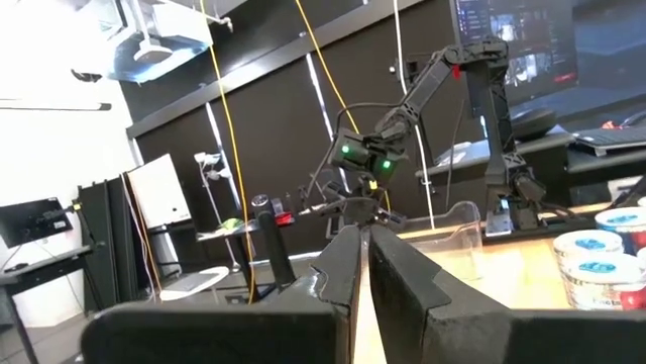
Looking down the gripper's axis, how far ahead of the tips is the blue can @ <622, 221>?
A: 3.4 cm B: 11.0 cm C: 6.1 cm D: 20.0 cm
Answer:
D
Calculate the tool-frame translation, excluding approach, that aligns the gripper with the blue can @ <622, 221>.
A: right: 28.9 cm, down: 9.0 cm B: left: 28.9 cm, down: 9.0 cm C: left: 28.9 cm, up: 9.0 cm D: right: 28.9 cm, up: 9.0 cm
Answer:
A
